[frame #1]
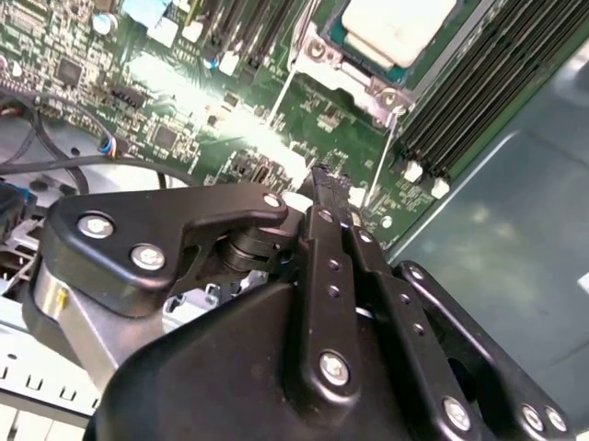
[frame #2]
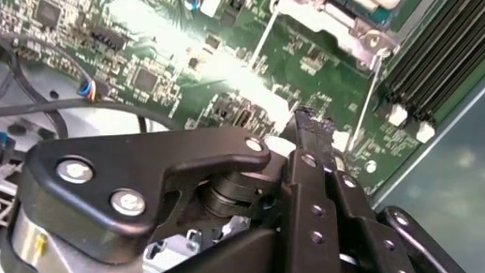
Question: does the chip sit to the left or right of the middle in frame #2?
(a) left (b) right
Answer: a

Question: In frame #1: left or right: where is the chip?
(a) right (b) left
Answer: b

